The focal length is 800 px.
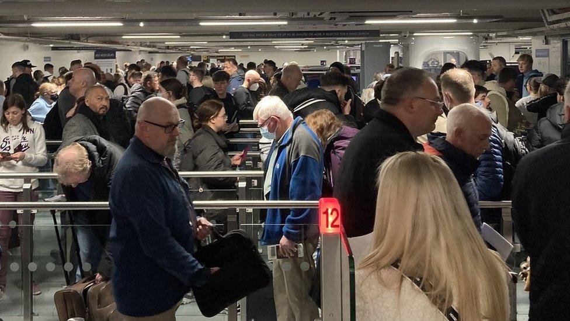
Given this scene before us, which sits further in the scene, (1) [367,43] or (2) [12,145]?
(1) [367,43]

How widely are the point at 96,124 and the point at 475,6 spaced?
14.6ft

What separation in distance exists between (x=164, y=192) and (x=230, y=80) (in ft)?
35.3

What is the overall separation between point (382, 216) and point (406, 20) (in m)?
12.3

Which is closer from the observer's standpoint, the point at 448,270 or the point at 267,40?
the point at 448,270

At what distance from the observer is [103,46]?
25719mm

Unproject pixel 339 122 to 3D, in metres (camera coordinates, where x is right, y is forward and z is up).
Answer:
(0.38, 5.52, 0.26)

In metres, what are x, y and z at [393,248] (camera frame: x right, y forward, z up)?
(0.32, 2.31, -0.25)

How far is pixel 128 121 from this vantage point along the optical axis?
8.02 m

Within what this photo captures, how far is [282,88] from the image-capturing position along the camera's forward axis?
961 cm

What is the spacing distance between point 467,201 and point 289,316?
1227mm

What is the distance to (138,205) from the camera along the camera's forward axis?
3.54 metres

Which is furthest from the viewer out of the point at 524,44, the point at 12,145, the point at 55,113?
the point at 524,44

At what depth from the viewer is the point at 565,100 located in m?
3.38

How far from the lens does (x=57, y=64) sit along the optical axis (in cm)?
2994

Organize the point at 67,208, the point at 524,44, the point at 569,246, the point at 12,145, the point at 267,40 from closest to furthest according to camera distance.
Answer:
1. the point at 569,246
2. the point at 67,208
3. the point at 12,145
4. the point at 267,40
5. the point at 524,44

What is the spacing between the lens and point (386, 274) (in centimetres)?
231

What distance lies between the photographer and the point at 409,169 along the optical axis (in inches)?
93.8

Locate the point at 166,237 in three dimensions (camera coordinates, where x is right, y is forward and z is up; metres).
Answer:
(-0.52, 3.54, -0.34)

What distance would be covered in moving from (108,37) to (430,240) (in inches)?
805

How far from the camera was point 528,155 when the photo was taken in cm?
329

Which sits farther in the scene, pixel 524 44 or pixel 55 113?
pixel 524 44

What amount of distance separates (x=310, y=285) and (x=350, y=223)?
0.85 meters
